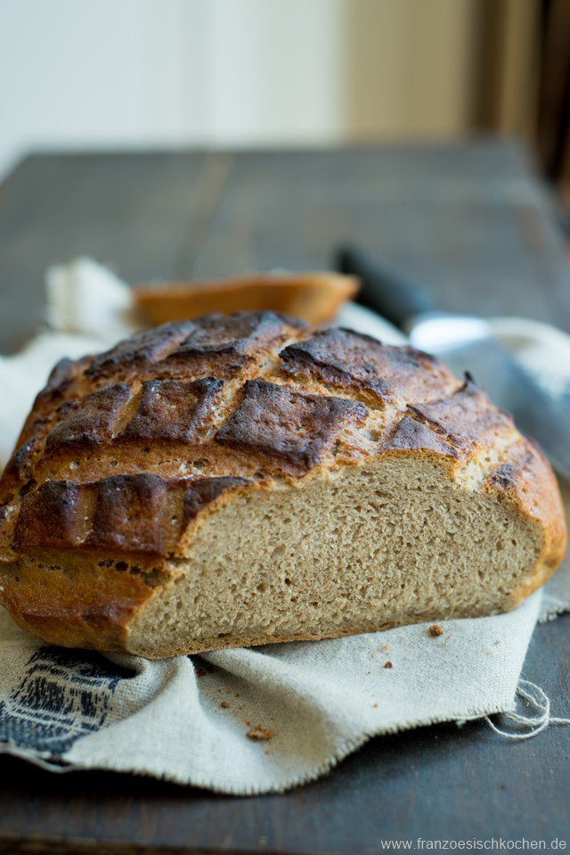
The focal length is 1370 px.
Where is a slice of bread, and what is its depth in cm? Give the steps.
Pixel: (248, 296)
Edges: (134, 301), (357, 291)
Span in the image = √((357 - 134)² + (301 - 291)²) = 223 px
True span ≈ 14.3 cm
Depth = focal length × true span / span in the image = 1370 × 14.3 / 223 = 87.9 cm
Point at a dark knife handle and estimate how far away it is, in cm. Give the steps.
Pixel: (383, 287)
Edges: (336, 252), (420, 314)
Span in the image = √((420 - 336)² + (314 - 252)²) = 104 px
True span ≈ 6.9 cm
Depth = focal length × true span / span in the image = 1370 × 6.9 / 104 = 90.9 cm
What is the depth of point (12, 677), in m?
0.634
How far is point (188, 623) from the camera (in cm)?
64.1
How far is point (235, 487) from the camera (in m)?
0.623
